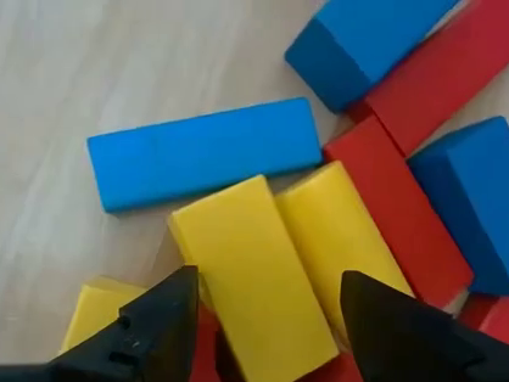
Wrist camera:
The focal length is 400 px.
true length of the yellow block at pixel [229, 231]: 2.3 in
